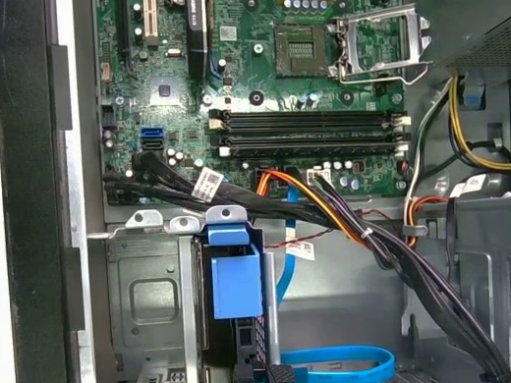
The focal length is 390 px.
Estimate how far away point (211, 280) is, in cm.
16.8
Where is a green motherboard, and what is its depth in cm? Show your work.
Location: (271, 47)
Edge pixels: (100, 94), (402, 94)
Size in pixels = 402 - 100 = 302 px
True size ~ 24.2 cm
Depth = focal length * true size / size in pixels = 390 * 24.2 / 302 = 31.3 cm
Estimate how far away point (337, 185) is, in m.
0.317
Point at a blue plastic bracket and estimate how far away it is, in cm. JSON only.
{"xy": [312, 380], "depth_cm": 16.2}
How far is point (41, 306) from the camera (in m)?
0.141
